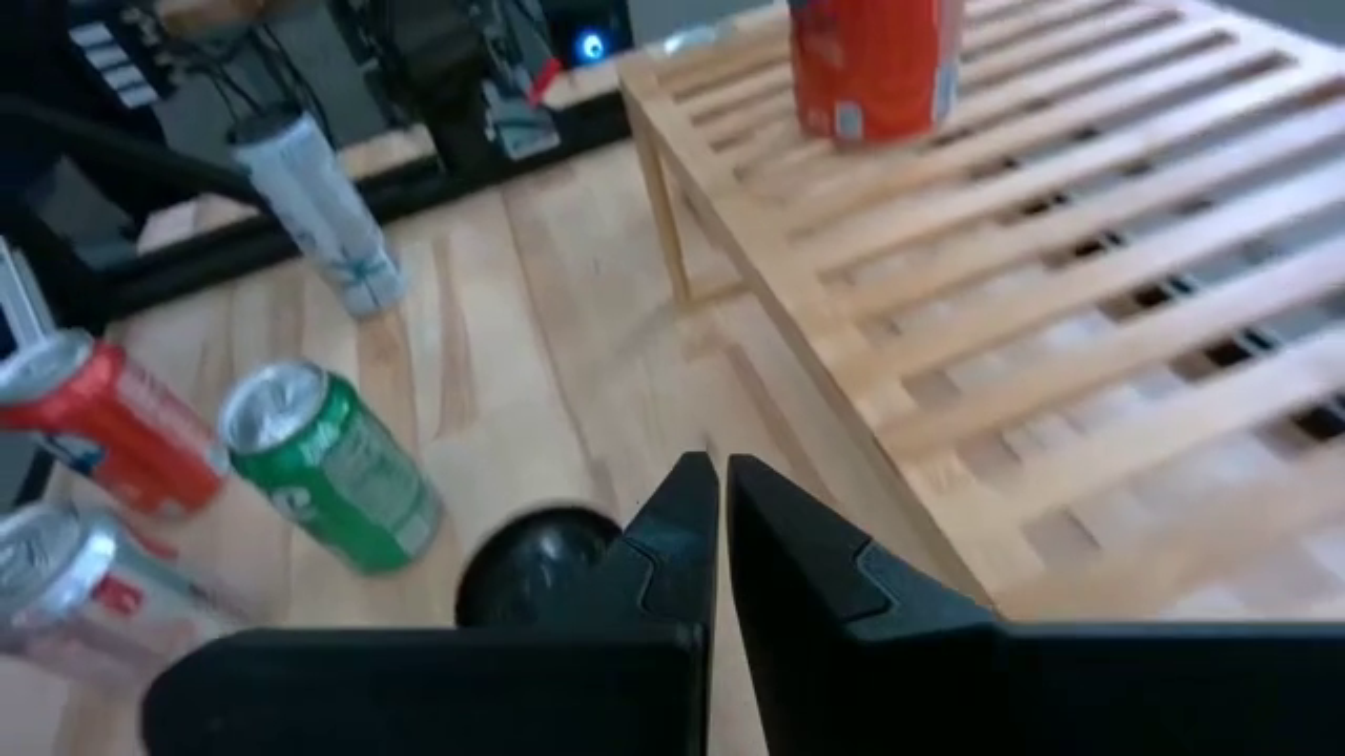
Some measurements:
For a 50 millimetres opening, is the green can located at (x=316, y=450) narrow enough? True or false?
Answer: false
